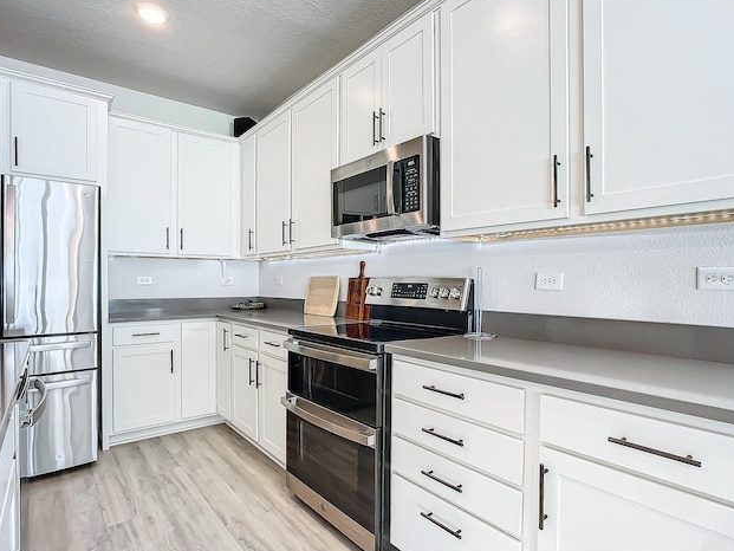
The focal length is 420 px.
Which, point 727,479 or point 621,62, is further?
point 621,62

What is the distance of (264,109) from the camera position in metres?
3.87

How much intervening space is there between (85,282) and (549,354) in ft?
8.80

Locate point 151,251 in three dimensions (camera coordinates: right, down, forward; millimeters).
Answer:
(-1678, -189, 3295)

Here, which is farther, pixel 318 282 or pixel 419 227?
pixel 318 282

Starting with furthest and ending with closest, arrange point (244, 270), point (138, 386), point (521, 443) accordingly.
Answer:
point (244, 270)
point (138, 386)
point (521, 443)

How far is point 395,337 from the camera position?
192cm

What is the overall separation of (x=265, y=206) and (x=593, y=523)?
113 inches

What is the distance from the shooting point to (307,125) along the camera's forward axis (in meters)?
2.75

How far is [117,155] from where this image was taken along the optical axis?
3.13 meters

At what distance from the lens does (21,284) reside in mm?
2452

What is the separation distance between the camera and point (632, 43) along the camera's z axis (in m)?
1.24

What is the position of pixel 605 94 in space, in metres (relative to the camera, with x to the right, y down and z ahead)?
(0.74, -0.56, 1.30)

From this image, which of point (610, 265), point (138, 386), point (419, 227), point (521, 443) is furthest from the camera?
point (138, 386)

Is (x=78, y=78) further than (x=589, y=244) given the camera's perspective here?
Yes

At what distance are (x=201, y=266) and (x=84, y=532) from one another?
227 cm

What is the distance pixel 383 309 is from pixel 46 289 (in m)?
2.02

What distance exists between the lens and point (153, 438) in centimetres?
312

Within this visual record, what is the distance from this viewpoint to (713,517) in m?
0.91

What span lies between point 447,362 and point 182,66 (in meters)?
2.90

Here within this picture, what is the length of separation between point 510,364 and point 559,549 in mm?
515

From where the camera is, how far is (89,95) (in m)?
2.75

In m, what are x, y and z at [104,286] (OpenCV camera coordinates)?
(-1.73, 0.07, 2.78)
